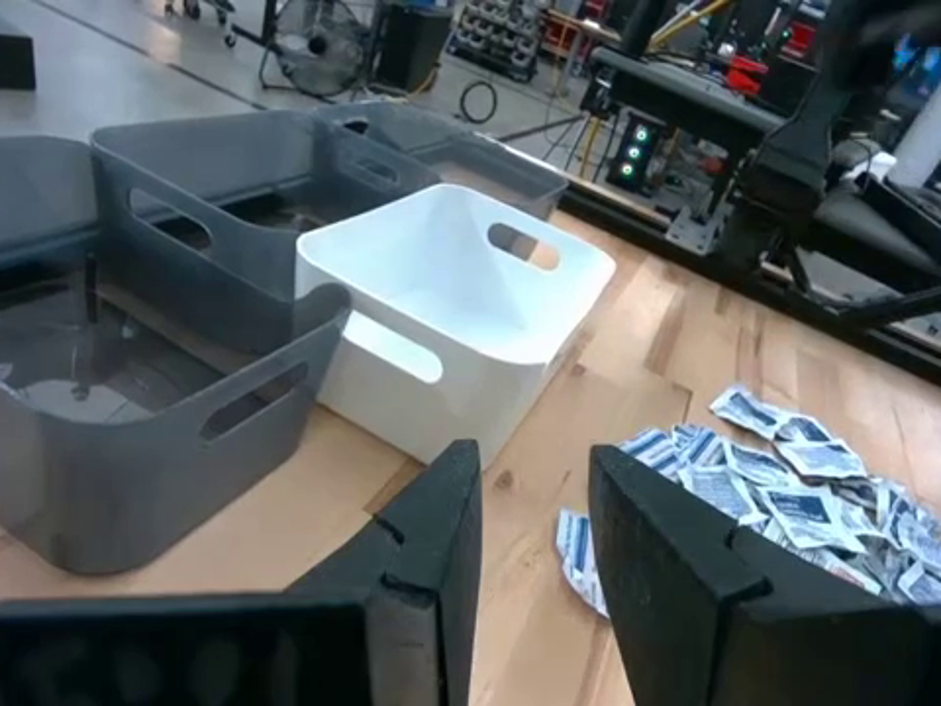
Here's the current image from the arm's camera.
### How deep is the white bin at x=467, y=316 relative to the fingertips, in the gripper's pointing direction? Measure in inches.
14.2 in

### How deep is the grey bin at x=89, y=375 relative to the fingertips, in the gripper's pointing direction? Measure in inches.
8.7 in

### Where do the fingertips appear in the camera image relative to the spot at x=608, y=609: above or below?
above

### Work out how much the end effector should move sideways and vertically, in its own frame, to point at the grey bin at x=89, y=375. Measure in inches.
left 8.9 in, down 2.9 in

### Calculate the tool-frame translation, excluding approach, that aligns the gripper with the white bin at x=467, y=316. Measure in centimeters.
left 2.4 cm, down 8.2 cm

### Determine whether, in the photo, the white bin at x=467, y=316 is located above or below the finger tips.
above

